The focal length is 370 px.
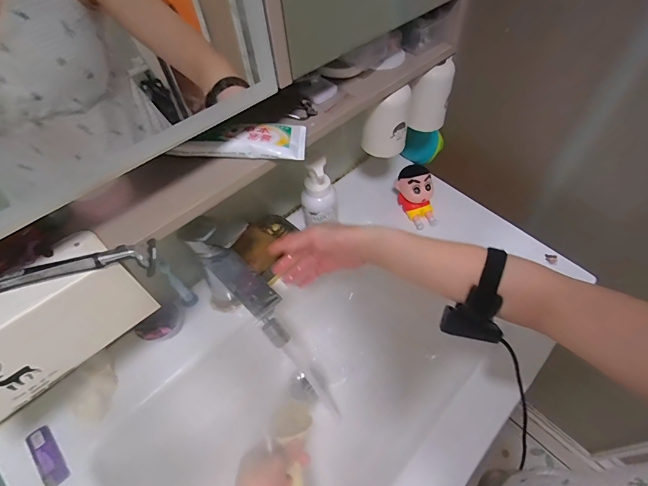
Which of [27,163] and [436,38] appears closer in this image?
[436,38]

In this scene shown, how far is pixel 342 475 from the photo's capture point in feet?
1.887

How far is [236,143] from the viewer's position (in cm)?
39.5

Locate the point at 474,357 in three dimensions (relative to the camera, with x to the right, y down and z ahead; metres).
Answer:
(0.244, 0.184, 0.579)

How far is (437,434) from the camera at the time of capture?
57.3 cm

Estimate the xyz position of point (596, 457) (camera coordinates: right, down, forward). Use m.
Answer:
(0.824, 0.648, 1.041)

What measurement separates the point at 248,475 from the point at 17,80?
0.595 m

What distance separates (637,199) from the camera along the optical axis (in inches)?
16.49

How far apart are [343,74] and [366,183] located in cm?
32.0

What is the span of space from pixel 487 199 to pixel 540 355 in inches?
12.28

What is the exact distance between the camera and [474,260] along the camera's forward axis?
401mm

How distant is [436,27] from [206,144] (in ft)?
1.174

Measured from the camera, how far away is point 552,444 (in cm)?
111.6

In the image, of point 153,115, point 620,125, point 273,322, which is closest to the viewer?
point 620,125

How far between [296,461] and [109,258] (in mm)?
323

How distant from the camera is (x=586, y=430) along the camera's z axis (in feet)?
3.432

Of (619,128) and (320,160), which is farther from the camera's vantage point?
(320,160)

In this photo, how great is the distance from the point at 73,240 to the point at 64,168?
39.7cm

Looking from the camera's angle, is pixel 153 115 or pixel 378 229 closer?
pixel 378 229

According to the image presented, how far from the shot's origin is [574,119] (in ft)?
1.309

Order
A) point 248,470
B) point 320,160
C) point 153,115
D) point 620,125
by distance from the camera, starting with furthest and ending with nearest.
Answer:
point 153,115
point 320,160
point 248,470
point 620,125

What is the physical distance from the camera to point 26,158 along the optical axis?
2.100 ft

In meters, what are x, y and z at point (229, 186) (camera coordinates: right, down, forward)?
(-0.101, -0.063, 0.428)
